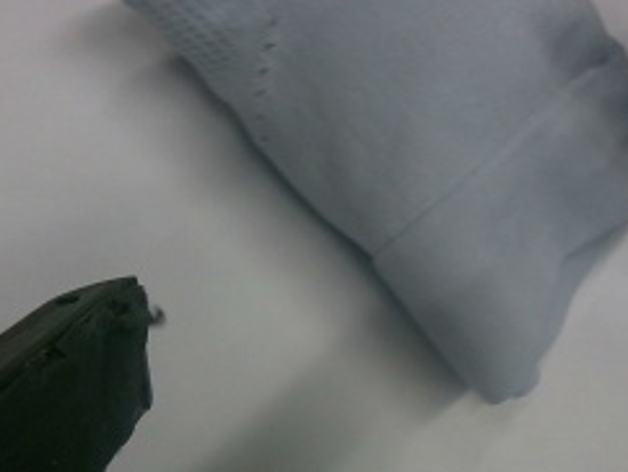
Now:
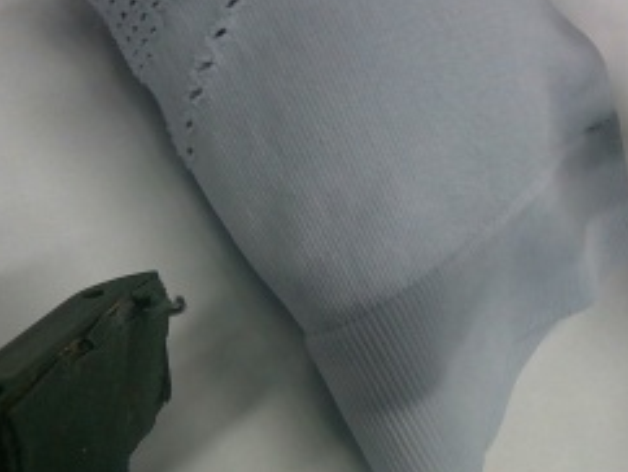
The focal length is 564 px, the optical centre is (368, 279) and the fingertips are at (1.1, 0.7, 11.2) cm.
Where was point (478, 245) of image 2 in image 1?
[495, 161]
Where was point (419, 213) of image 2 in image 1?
[436, 141]
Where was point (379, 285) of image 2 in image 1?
[416, 200]
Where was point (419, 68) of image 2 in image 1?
[413, 34]
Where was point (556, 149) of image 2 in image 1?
[560, 82]
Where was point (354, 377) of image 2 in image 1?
[414, 279]
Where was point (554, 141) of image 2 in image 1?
[555, 75]
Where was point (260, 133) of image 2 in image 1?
[308, 109]
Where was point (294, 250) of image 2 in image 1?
[347, 187]
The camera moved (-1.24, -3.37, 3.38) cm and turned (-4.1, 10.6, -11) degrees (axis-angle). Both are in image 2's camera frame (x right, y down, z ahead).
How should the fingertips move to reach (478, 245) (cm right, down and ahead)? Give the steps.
Match in image 1: (495, 161)
Lens distortion: small
Without the rotation = (495, 161) rotated by (4.1, -10.6, 11) degrees = (414, 139)
Shift in y = 139 - 245 = -106 px
Pixels from centre = 139 - 279 = -140 px
Depth = (focal length × move down - pixels from centre × move ahead) / shift = (564 × (-3.37) - (-140) × 3.38) / (-106) = (-1900.68 - (-473.2)) / (-106) = -1427.48 / (-106) = 13.5 cm
Right of the camera = (x - centre x) × depth / focal length = (478 - 368) × 13.5 / 564 = 2.6 cm
Down from the camera = (y - centre y) × depth / focal length = (245 - 279) × 13.5 / 564 = -0.8 cm
Offset = (right, down, depth) - fingertips = (2.6, -0.8, 13.5) - (1.1, 0.7, 11.2) = (1.5, -1.5, 2.3) cm
Would closing now pinch that exact spot? no
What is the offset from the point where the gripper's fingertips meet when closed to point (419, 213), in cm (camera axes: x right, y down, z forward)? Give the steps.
Match in image 1: (436, 141)
Lens distortion: small
Without the rotation = (436, 141) rotated by (4.1, -10.6, 11) degrees = (361, 105)
Shift in y = 105 - 213 = -108 px
Pixels from centre = 105 - 279 = -174 px
Depth = (focal length × move down - pixels from centre × move ahead) / shift = (564 × (-3.37) - (-174) × 3.38) / (-108) = (-1900.68 - (-588.12)) / (-108) = -1312.56 / (-108) = 12.2 cm
Right of the camera = (x - centre x) × depth / focal length = (419 - 368) × 12.2 / 564 = 1.1 cm
Down from the camera = (y - centre y) × depth / focal length = (213 - 279) × 12.2 / 564 = -1.4 cm
Offset = (right, down, depth) - fingertips = (1.1, -1.4, 12.2) - (1.1, 0.7, 11.2) = (0.0, -2.1, 1.0) cm
Would closing now pinch that exact spot? maybe
